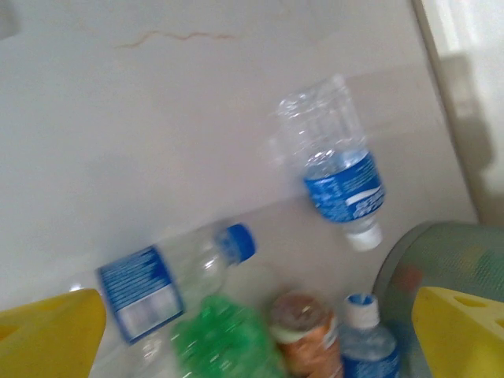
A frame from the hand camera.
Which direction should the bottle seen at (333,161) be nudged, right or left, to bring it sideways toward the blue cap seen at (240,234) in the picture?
left
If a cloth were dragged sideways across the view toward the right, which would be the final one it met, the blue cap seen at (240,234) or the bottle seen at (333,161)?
the bottle
